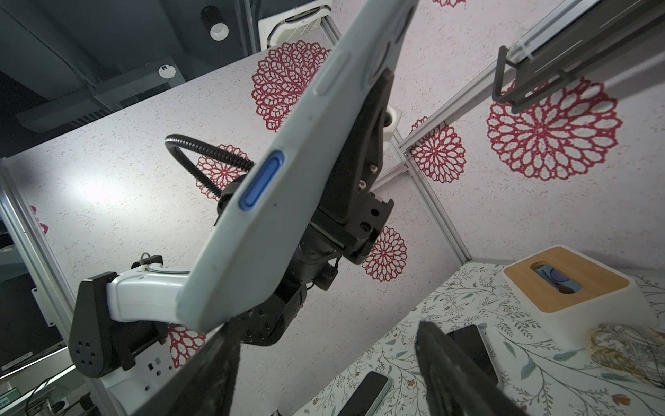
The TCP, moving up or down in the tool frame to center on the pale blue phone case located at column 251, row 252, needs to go four centimetres up.
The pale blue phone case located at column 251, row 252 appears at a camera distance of eight centimetres.
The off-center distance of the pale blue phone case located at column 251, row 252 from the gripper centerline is three centimetres left.
